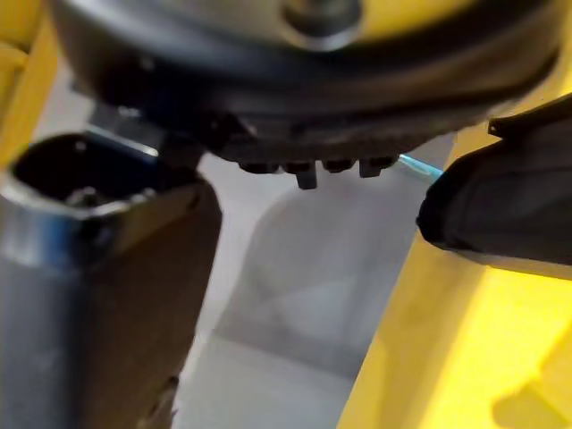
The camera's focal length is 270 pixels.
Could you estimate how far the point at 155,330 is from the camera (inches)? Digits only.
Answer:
2.4
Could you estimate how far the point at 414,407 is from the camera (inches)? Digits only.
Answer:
11.7
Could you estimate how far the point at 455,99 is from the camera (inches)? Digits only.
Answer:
1.8
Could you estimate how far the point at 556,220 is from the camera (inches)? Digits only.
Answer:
7.0
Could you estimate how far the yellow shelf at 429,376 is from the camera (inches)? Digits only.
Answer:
11.5
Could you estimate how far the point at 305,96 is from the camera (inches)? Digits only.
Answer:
2.1
